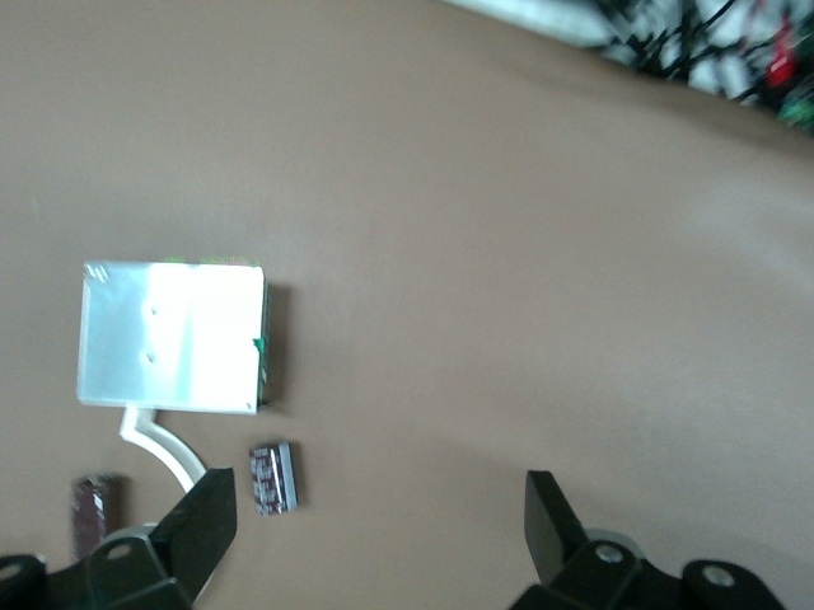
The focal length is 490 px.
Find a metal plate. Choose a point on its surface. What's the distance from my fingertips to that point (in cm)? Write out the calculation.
Where the fingertips would meet: pixel (380, 496), depth ≈ 16.4 cm
Metal plate: pixel (171, 339), depth ≈ 34.2 cm
Forward = object depth - fingertip depth = 34.2 - 16.4 = 17.8 cm
Right of the fingertips ≈ -15.7 cm
Down from the fingertips ≈ -4.2 cm
Distance = √(forward² + right² + down²) = √(17.8² + (-15.7)² + (-4.2)²) = 24.1 cm
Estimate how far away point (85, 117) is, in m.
0.389
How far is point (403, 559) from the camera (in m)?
0.364
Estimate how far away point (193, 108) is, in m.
0.384
